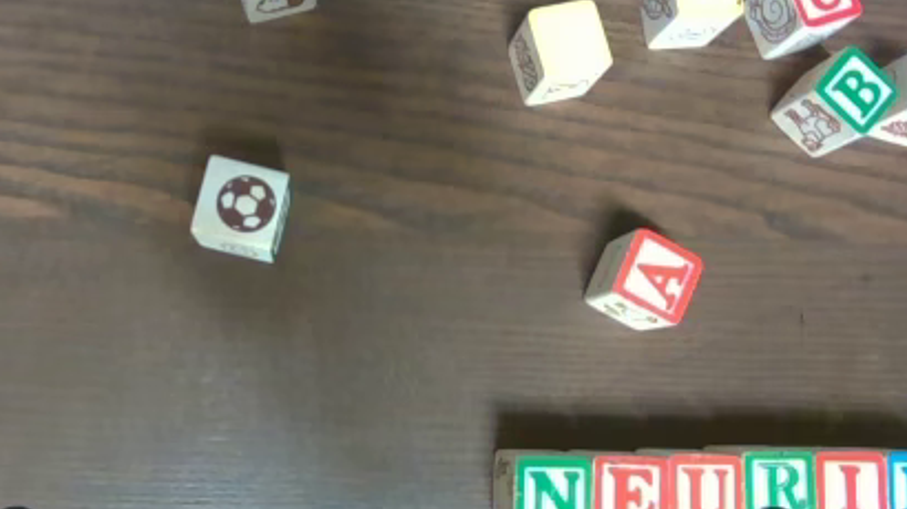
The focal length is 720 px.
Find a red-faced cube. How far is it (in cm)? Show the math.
Position in the image: (640, 288)
Edge pixels: (624, 323), (665, 240)
Span in the image = √((665 - 624)² + (323 - 240)²) = 93 px
True span ≈ 3.7 cm
Depth = focal length · true span / span in the image = 720 · 3.7 / 93 = 28.6 cm
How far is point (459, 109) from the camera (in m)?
0.311
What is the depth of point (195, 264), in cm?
28.9
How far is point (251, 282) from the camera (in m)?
0.291
